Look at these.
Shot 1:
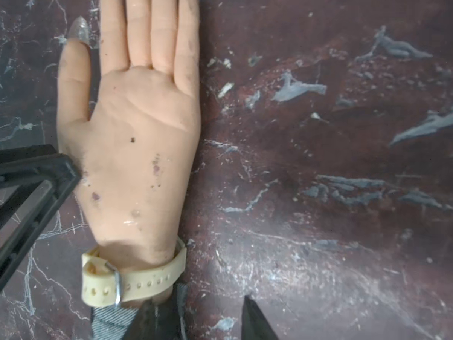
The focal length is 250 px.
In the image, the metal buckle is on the left.
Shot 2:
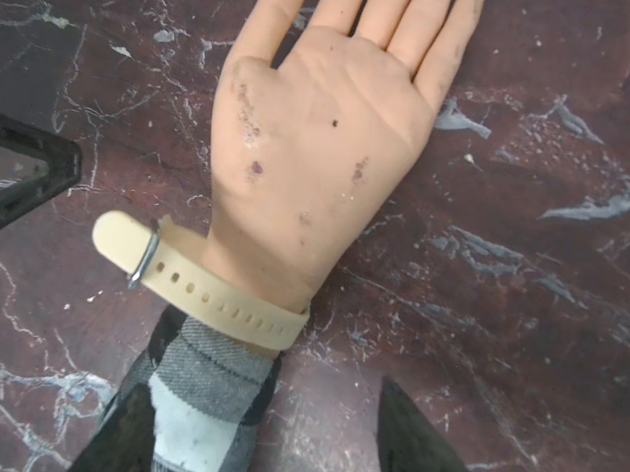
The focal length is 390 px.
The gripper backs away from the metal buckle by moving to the right.
